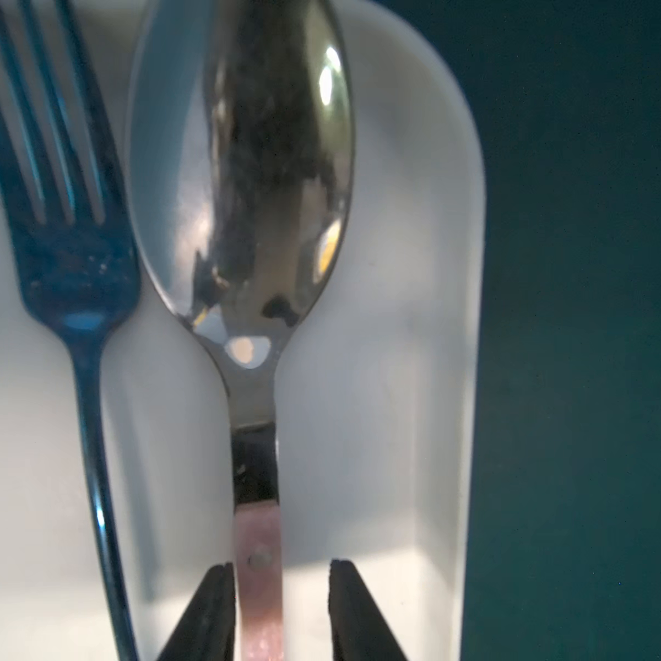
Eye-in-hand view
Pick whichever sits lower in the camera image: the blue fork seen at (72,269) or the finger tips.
The finger tips.
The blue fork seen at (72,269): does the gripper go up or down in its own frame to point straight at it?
Up.
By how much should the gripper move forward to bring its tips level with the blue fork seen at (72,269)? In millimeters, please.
15 millimeters.
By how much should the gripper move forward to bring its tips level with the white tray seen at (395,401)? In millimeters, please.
23 millimeters.
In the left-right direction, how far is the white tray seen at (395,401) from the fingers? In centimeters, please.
3.1 centimeters to the right.
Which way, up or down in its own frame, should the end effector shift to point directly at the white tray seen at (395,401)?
Up.
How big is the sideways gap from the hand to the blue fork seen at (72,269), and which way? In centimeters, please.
4.4 centimeters to the left.
